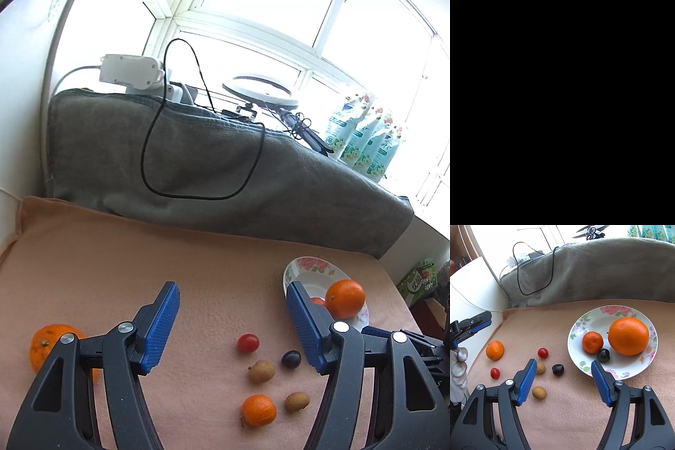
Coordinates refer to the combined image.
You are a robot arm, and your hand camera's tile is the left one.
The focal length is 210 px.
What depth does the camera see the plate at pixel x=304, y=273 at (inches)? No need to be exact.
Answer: about 13 inches
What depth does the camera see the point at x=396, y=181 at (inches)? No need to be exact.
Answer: about 49 inches
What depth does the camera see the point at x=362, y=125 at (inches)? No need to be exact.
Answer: about 18 inches
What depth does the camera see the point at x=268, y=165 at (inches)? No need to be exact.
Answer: about 12 inches
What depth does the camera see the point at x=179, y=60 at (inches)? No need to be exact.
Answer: about 31 inches
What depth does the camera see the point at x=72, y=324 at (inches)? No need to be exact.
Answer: about 7 inches
